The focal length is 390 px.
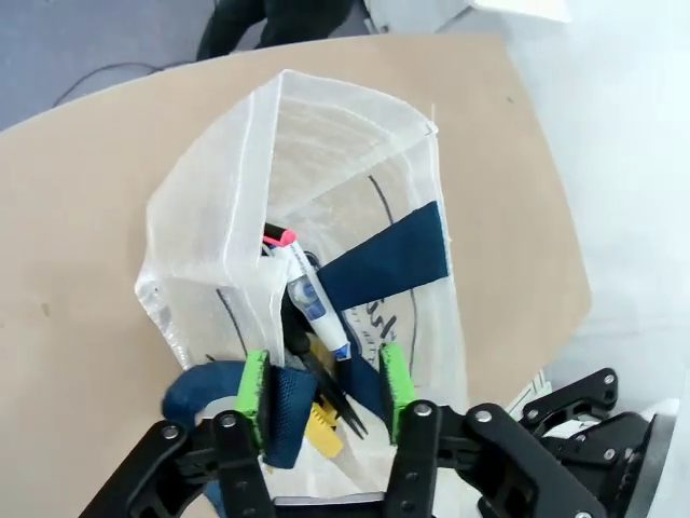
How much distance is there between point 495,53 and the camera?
2.011 ft

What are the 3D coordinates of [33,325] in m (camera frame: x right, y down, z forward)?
(-0.286, 0.056, 0.277)

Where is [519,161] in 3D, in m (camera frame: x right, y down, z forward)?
(0.298, -0.176, 0.606)

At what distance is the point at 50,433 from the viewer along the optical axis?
270 mm

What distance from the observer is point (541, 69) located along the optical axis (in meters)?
1.12

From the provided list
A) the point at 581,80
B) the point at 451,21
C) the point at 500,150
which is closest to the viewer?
the point at 500,150

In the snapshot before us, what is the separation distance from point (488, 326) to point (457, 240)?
0.14 meters

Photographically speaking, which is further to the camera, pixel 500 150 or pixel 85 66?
pixel 85 66

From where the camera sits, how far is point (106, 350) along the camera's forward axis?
309mm

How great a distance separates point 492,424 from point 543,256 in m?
0.61

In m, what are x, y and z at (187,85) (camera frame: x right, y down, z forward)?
(-0.166, -0.189, 0.361)

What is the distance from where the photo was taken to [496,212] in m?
0.56

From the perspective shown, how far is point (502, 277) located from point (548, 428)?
0.39 metres

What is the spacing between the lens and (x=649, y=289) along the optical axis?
95.0cm

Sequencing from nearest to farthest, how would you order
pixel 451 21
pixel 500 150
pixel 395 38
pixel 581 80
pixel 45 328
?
pixel 45 328 → pixel 395 38 → pixel 500 150 → pixel 581 80 → pixel 451 21

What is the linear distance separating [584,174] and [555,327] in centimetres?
71.9

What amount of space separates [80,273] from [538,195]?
0.68m

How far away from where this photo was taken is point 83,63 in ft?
3.34

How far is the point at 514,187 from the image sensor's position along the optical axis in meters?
0.59

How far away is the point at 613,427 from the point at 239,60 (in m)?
0.47

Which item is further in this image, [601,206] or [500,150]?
[601,206]

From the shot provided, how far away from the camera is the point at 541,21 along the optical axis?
104.3 cm

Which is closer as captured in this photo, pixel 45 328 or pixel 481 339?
pixel 45 328
